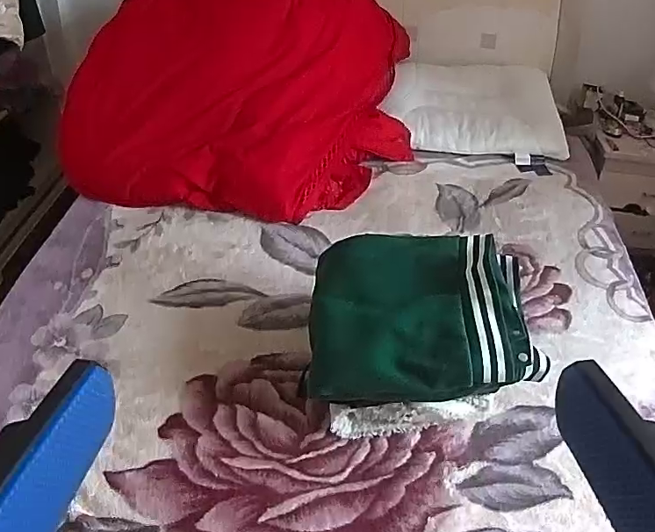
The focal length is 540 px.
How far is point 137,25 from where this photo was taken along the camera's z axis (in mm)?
1129

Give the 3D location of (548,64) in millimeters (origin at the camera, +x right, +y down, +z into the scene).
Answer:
(632, -557, 1361)

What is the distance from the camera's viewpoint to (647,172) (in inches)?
51.04

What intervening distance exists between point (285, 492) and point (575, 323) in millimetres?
539

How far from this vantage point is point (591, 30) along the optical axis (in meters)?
1.30

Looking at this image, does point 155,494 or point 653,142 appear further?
point 653,142

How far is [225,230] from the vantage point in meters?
1.00

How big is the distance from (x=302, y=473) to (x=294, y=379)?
0.15 meters

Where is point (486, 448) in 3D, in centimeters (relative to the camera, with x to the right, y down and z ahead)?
(20.3, 23.9, 64.7)

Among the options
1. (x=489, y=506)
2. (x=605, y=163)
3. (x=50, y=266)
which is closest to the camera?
(x=489, y=506)

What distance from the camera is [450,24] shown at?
131.5 cm

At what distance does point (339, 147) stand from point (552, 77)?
29.48 inches

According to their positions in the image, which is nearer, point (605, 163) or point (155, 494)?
point (155, 494)

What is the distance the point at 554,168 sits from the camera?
3.916 feet

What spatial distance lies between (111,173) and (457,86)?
86.7 cm

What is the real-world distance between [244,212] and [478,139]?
0.58 m

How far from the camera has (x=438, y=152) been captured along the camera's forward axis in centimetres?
121.3

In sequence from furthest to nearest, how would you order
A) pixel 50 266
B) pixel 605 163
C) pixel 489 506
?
pixel 605 163, pixel 50 266, pixel 489 506

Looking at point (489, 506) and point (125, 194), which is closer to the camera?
point (489, 506)

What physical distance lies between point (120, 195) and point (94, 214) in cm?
7.1

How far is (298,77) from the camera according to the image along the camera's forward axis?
3.552 feet

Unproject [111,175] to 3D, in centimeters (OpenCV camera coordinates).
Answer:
(-45.5, -18.3, 106.1)

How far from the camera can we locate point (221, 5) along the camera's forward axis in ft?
3.65
